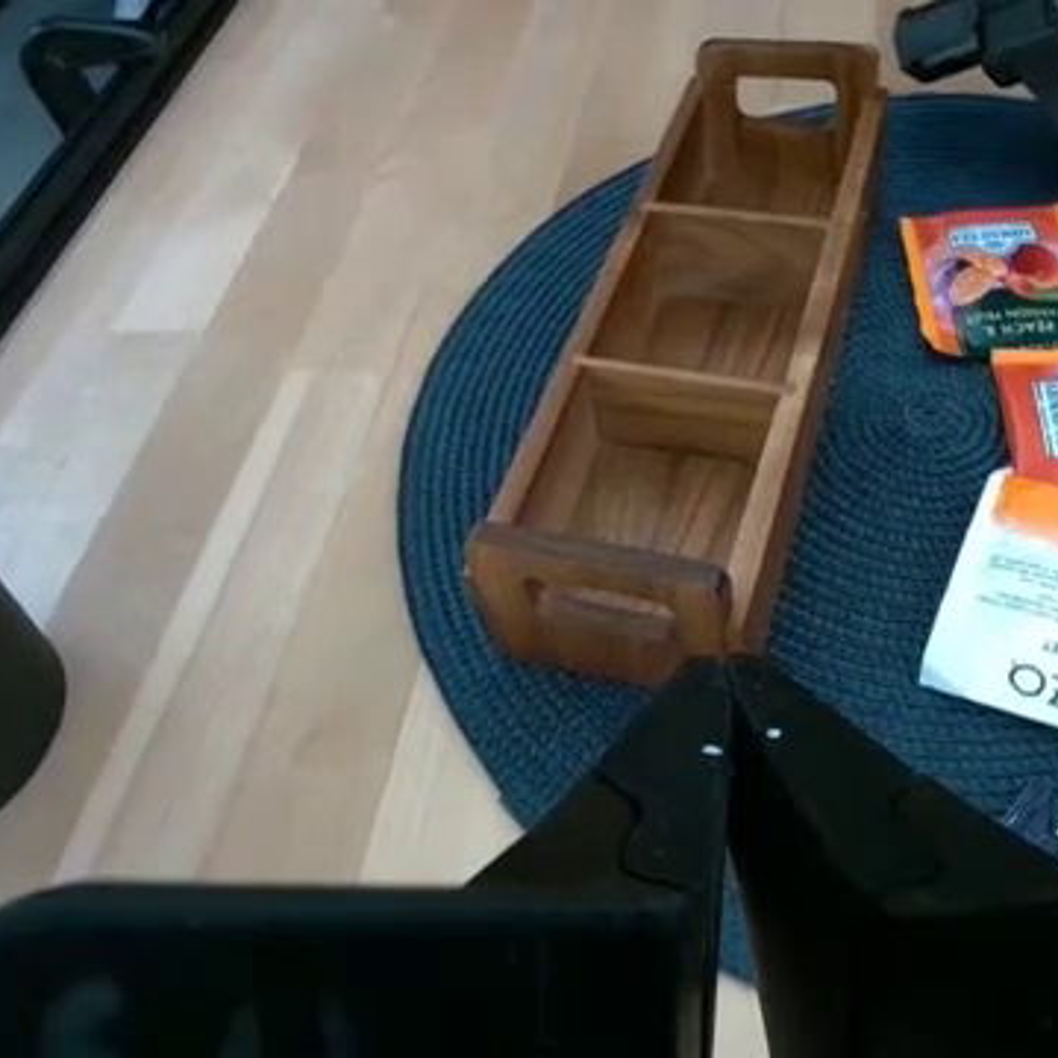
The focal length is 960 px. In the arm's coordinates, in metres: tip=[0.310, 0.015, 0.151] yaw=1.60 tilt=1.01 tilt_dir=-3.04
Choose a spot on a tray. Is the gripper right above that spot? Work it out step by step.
Tray: at (689, 327)
Where the gripper would land: (753, 999)
Gap right in the image ≈ -0.008 m
Gap up in the image ≈ 0.215 m
Image right, in the arm's axes = (cos(yaw), sin(yaw)) = (cos(1.60), sin(1.60)) = (-0.029, 1.000)
Image up, in the arm's axes = (-sin(yaw), cos(yaw)) = (-1.000, -0.029)
Move = gap right × image right + gap up × image up = -0.008 × (-0.029, 1.000) + 0.215 × (-1.000, -0.029) = (-0.215, -0.014) m
Goal = tip + move = (0.310, 0.015) + (-0.215, -0.014) = (0.095, 0.001) m
Length of the move = √((-0.215)² + (-0.014)²) = 0.215 m
Lined up (within 0.02 m)? 0.215 ≥ 0.02, so no
